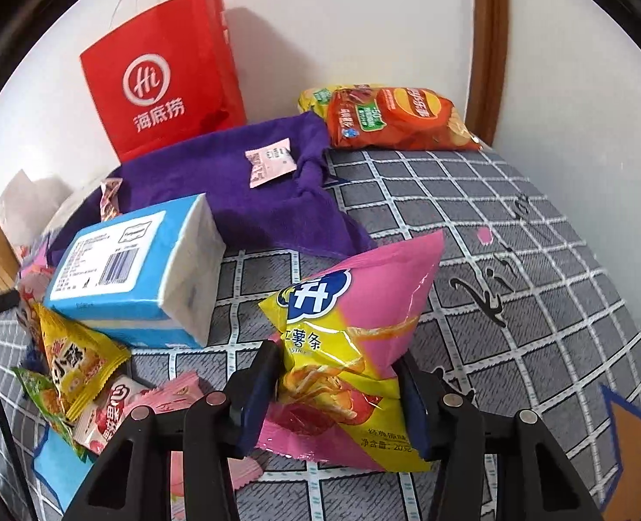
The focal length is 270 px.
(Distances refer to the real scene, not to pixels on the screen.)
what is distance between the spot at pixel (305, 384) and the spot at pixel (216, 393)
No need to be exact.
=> From the spot at pixel (305, 384) to the spot at pixel (216, 393) it is 3 centimetres.
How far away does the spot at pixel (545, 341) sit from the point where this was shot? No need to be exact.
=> From where the picture was taken, the spot at pixel (545, 341) is about 12 centimetres away.
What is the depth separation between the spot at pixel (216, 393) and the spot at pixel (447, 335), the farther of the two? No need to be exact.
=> Relative to the camera, the spot at pixel (447, 335) is deeper than the spot at pixel (216, 393) by 6 centimetres.
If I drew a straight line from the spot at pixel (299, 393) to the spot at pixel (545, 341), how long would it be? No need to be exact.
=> The distance of the spot at pixel (299, 393) from the spot at pixel (545, 341) is about 16 centimetres.
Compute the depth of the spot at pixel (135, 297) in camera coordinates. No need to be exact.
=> Relative to the camera, the spot at pixel (135, 297) sits at a depth of 11 centimetres.
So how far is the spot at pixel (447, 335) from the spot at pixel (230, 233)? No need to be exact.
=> The distance from the spot at pixel (447, 335) to the spot at pixel (230, 233) is 17 centimetres.
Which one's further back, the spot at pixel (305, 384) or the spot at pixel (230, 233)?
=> Of the spot at pixel (305, 384) and the spot at pixel (230, 233), the one farther from the camera is the spot at pixel (230, 233).
